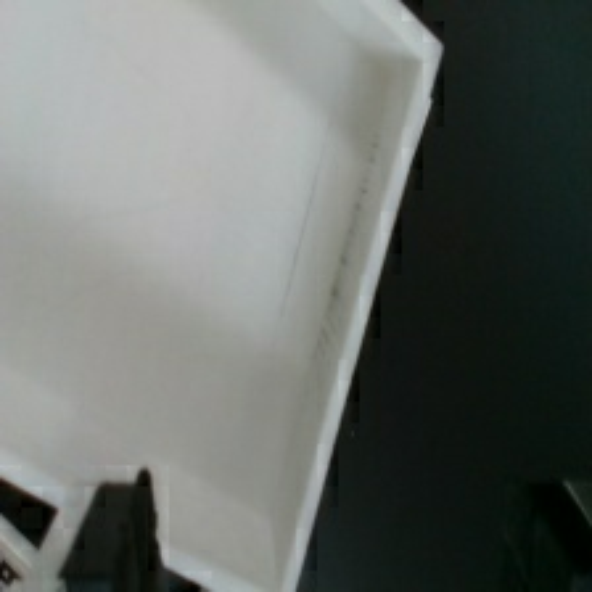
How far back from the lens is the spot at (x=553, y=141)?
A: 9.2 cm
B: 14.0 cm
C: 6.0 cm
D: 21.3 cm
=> D
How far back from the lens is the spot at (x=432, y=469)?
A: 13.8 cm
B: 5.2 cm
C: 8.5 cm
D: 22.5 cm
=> D
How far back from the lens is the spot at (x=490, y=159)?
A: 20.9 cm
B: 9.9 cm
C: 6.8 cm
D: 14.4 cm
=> A
